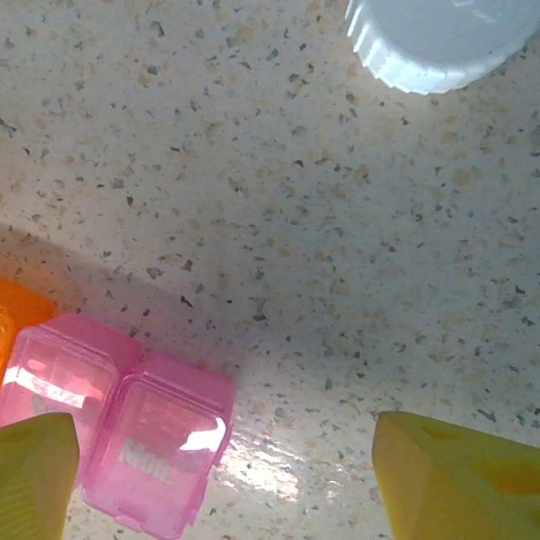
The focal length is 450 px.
If the robot picked up the containers at (x=43, y=390), which horizontal direction would it need to carry it to reach the white ribbed bottle cap at (x=447, y=27)?
A. left
B. right
B.
To steer the gripper away from the white ribbed bottle cap at (x=447, y=27), which vertical direction in the image is correct?
A. up
B. down
B.
For moving the white ribbed bottle cap at (x=447, y=27) to the containers at (x=43, y=390), state the direction in the image: up or down.
A. up
B. down
B.
